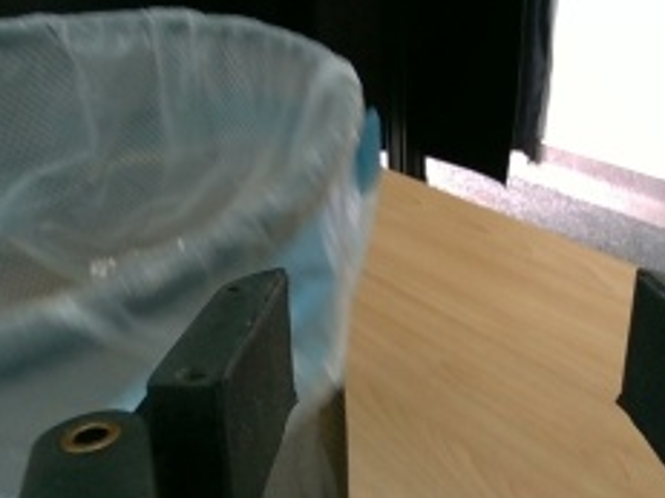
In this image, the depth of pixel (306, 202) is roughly 14.8 cm.
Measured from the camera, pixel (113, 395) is 11.7 cm away.
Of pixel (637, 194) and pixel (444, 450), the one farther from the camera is pixel (637, 194).
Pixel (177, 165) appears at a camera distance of 30.8 cm.
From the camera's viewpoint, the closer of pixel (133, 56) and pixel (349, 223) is pixel (349, 223).
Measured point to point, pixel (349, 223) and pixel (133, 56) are 15.4 cm apart.
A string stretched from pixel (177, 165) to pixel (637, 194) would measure 182.6 cm.
